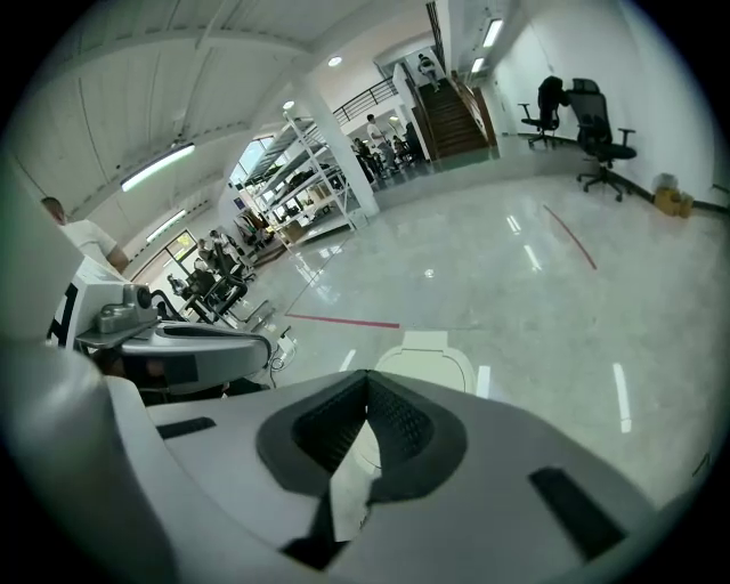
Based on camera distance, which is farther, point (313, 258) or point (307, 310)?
point (313, 258)

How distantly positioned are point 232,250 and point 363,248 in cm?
410.8

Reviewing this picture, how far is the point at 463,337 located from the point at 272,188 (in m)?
4.10

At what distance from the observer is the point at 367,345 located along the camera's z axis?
91.3 cm

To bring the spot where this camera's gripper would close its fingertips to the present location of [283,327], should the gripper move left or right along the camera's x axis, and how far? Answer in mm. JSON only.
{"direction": "left", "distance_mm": 758}

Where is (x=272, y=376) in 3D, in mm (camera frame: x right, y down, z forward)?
(-670, 615, 1040)

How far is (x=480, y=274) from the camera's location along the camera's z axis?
89.1 centimetres

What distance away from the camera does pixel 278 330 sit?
1.46 meters

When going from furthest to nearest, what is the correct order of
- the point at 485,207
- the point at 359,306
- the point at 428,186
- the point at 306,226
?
the point at 306,226 → the point at 428,186 → the point at 485,207 → the point at 359,306

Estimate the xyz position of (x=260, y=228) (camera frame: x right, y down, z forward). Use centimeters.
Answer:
(-384.7, -218.8, 542.1)

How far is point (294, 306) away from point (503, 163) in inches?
120.12

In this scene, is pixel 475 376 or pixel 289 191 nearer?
pixel 475 376

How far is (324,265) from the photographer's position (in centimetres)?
210.2

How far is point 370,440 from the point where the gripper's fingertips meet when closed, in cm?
70.4

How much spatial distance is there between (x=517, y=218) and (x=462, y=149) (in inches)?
123.74

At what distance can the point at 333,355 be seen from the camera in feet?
3.17

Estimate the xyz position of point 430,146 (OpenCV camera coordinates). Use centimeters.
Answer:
(138.1, -313.3, 299.9)

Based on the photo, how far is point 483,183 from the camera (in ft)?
6.06

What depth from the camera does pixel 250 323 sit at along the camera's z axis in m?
1.90

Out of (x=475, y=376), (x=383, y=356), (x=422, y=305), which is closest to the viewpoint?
(x=475, y=376)

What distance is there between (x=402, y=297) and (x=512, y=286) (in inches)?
24.78

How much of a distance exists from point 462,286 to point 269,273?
11.683ft

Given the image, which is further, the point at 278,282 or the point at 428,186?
the point at 278,282

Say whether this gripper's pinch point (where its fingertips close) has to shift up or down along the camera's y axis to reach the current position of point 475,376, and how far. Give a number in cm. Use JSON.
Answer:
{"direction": "down", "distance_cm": 28.5}

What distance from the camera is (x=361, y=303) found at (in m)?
1.20

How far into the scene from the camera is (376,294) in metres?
1.19

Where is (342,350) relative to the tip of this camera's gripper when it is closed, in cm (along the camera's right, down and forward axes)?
(-13.7, 30.5, 85.6)
